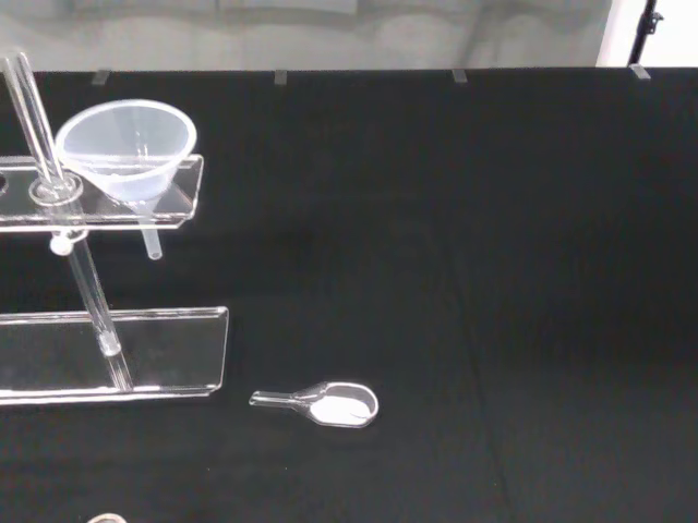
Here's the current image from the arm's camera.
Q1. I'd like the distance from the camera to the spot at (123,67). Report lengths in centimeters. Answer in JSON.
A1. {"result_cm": 120.3}

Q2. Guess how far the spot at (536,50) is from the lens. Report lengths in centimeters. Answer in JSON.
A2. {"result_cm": 120.1}

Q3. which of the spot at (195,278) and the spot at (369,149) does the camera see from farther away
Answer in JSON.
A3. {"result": "spot at (369,149)"}

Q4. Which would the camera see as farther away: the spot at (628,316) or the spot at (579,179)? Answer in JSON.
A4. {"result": "spot at (579,179)"}

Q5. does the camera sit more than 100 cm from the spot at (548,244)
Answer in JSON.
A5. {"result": false}

